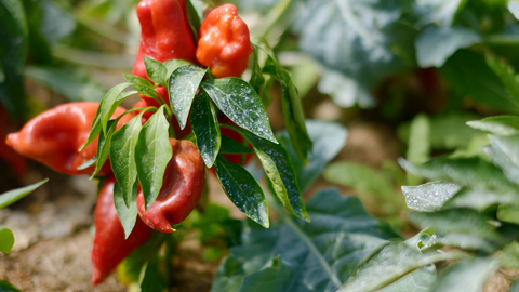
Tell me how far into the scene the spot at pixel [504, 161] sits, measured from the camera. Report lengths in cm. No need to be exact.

Approximately 29 cm.

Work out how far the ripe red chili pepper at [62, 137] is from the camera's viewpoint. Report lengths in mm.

Roughly 392 mm from the viewpoint.

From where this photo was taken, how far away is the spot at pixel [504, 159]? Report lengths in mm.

294 mm.

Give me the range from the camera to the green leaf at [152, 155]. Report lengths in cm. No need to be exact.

The green leaf at [152, 155] sits about 33 cm away.

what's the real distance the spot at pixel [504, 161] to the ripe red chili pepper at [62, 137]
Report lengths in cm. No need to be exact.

Looks like 31 cm.

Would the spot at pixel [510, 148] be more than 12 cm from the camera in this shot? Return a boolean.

true

